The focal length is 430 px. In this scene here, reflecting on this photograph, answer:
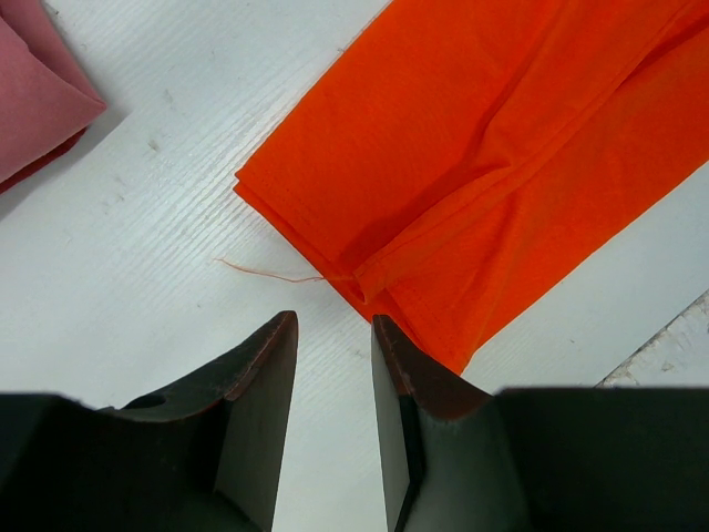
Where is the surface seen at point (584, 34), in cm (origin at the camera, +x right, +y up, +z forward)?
(13.9, 14.2, 25.4)

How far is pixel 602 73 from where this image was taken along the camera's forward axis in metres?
0.25

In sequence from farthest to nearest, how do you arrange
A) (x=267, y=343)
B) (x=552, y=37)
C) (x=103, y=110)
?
(x=552, y=37), (x=103, y=110), (x=267, y=343)

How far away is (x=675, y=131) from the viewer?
27.9 cm

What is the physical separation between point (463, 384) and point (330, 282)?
0.640 ft

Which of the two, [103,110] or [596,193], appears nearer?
[103,110]

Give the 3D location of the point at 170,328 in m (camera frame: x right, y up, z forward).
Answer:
(-0.116, -0.036, 0.279)

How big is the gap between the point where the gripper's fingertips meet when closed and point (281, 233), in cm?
13.2

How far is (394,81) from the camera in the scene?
0.841ft

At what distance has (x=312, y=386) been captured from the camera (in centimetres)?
29.7

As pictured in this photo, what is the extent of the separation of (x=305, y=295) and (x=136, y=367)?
0.395ft

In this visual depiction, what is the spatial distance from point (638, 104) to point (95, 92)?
32.4 cm

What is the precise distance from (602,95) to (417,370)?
0.24 metres

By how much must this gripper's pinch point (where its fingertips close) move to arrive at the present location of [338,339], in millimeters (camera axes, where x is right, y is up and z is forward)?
(-2, -28, 142)

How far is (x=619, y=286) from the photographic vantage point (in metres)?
0.30

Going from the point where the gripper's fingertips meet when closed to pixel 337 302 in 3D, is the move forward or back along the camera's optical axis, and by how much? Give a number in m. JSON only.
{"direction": "forward", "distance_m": 0.137}

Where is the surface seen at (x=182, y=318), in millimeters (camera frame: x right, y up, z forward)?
(-108, -29, 279)

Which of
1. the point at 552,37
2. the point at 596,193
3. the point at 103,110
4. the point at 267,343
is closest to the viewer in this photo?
the point at 267,343

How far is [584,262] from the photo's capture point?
0.30 meters

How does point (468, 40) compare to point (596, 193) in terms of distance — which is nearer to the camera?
point (468, 40)

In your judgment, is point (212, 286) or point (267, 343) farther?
point (212, 286)

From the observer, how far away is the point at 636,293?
1.004 feet

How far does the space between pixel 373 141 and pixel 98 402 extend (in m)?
0.25

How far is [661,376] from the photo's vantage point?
321 mm

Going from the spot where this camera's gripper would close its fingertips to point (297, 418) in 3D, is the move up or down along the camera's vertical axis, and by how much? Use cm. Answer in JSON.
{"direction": "down", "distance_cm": 8.4}

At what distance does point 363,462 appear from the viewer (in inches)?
12.30

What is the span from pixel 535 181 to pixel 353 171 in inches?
4.41
